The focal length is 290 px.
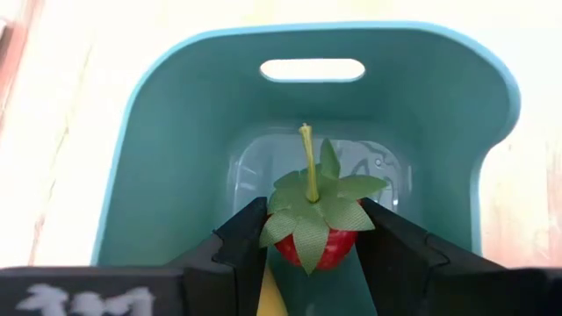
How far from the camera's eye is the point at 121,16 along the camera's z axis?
0.569ft

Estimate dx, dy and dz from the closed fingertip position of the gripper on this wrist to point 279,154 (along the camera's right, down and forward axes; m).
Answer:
(-0.012, -0.021, 0.025)

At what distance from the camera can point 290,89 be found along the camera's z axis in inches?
4.29

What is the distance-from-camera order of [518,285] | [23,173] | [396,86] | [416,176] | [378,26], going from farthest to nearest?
[23,173] > [416,176] > [396,86] > [378,26] > [518,285]

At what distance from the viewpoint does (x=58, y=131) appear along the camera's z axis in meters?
0.17

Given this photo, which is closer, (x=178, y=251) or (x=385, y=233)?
(x=385, y=233)

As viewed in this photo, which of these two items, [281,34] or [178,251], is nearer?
[281,34]

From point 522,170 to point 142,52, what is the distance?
0.646 feet

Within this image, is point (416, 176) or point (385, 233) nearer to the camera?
point (385, 233)

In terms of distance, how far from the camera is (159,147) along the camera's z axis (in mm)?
96

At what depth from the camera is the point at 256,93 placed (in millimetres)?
113

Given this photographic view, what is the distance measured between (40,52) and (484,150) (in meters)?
0.24

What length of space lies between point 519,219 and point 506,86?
0.07 metres

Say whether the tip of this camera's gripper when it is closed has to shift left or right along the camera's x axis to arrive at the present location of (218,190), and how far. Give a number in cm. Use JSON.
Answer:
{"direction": "left", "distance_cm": 4.0}

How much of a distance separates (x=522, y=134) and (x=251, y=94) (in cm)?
11.2

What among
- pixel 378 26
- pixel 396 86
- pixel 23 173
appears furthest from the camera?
pixel 23 173

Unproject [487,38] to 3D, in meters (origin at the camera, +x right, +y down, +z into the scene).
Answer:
(0.092, -0.054, 0.127)

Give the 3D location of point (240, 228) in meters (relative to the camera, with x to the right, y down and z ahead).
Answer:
(-0.011, 0.018, 0.075)

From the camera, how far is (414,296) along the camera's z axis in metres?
0.06

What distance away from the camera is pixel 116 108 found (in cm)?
16.0

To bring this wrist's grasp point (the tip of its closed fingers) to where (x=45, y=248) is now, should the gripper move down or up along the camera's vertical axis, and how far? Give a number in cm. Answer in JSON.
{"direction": "down", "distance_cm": 2.9}

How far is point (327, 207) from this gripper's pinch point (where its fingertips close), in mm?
24

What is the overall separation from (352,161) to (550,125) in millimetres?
80

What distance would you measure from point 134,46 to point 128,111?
0.350 feet

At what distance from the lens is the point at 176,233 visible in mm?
108

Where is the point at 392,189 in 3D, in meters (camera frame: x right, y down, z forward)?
(0.047, 0.013, 0.121)

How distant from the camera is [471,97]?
0.259ft
